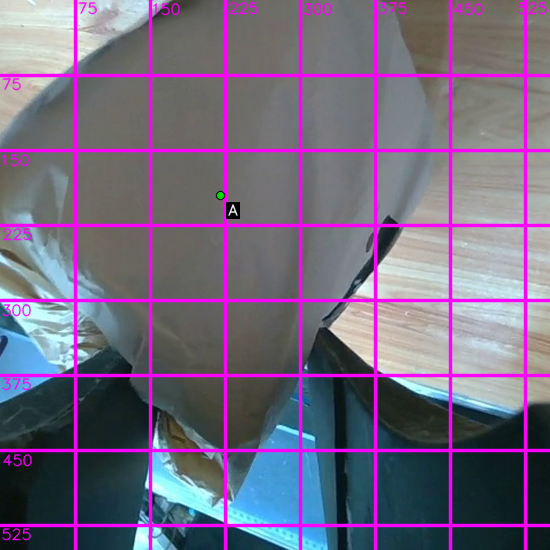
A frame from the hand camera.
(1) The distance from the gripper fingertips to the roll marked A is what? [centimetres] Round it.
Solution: ~6 centimetres
